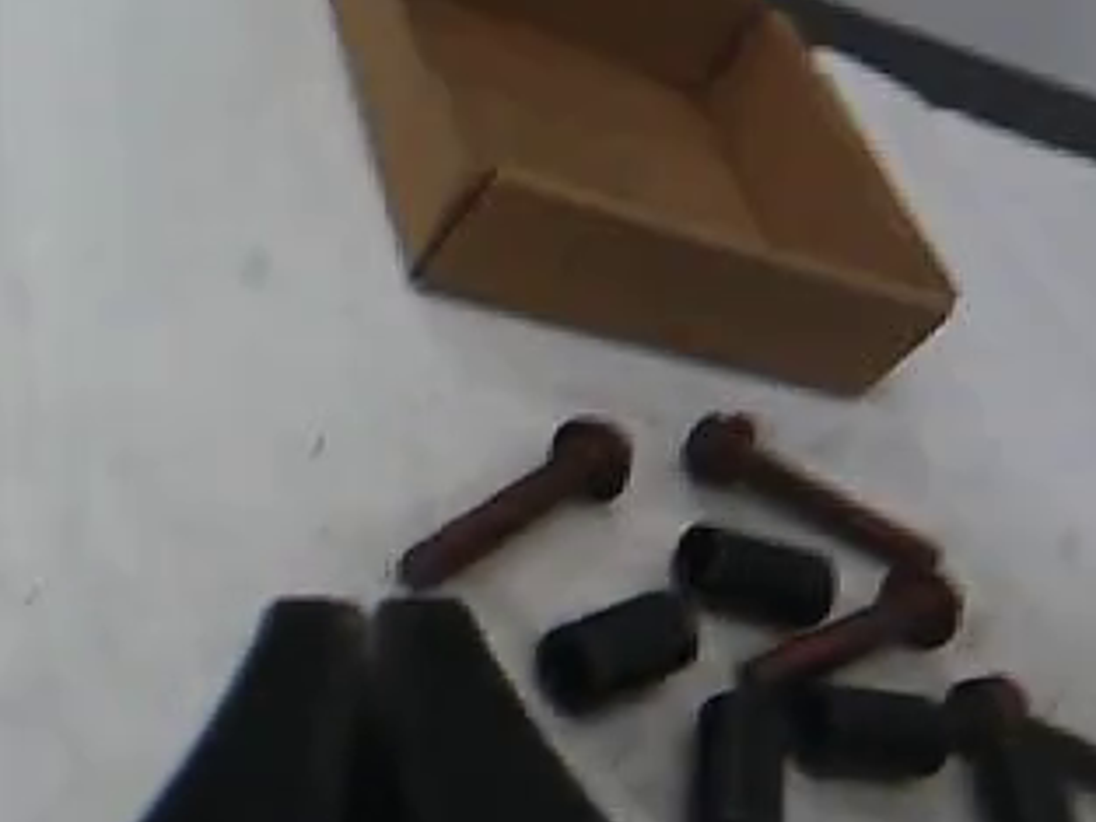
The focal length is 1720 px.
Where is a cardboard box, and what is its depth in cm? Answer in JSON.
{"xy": [621, 152], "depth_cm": 53.1}
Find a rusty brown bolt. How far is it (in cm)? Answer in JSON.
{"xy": [590, 456], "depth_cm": 38.6}
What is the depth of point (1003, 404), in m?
0.531
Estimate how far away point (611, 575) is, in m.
0.378
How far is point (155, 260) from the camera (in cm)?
38.4
